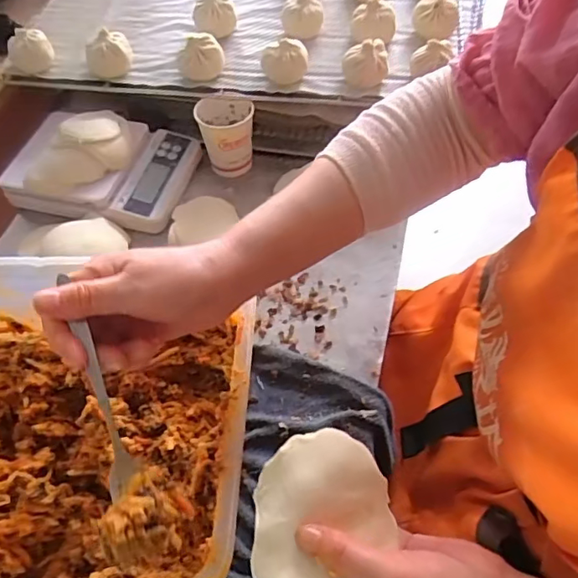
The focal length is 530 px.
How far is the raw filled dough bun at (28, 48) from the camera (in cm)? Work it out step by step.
Edge pixels: (7, 52), (54, 52)
True size ≈ 6.3 cm
Apparent size = 54 - 7 = 47 px
Distance = focal length * true size / apparent size = 530 * 6.3 / 47 = 71.0 cm
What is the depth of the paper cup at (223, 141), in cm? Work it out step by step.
Edge pixels: (224, 96), (224, 177)
True size ≈ 10.3 cm
Apparent size = 177 - 96 = 81 px
Distance = focal length * true size / apparent size = 530 * 10.3 / 81 = 67.4 cm
